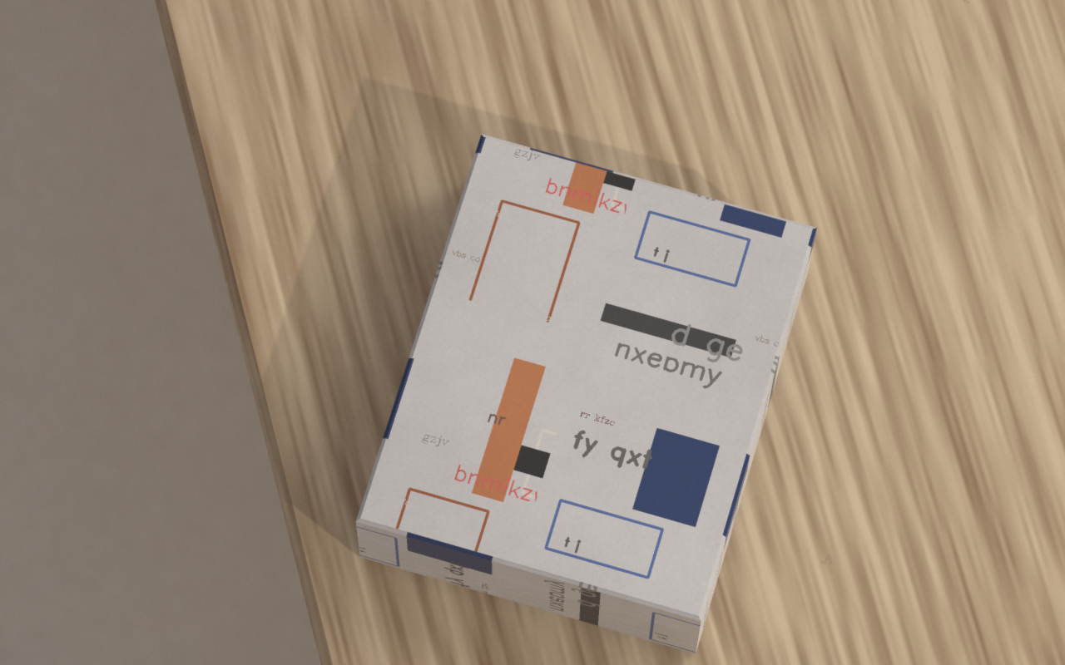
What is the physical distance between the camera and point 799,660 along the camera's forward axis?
3.030 ft

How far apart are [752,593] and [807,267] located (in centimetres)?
7.3

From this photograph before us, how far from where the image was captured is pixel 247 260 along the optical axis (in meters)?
0.95

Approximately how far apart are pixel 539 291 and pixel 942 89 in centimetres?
11.2

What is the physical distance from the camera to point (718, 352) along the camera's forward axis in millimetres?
915

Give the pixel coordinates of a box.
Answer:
(586,393)

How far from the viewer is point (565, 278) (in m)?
0.92

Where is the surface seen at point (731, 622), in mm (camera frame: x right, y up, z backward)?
(43, -63, -926)

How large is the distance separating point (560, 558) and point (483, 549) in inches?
0.64

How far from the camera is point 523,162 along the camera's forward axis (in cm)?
92.9

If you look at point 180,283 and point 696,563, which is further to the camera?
point 180,283

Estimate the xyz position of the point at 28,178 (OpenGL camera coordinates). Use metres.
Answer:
(-0.198, 0.061, -1.688)

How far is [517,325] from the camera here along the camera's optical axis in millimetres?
917

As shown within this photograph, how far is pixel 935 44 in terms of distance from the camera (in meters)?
0.97

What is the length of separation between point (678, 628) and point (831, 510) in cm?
5.0

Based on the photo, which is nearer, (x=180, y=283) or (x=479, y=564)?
(x=479, y=564)

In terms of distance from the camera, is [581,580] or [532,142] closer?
[581,580]

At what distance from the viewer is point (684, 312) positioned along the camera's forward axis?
0.92 meters
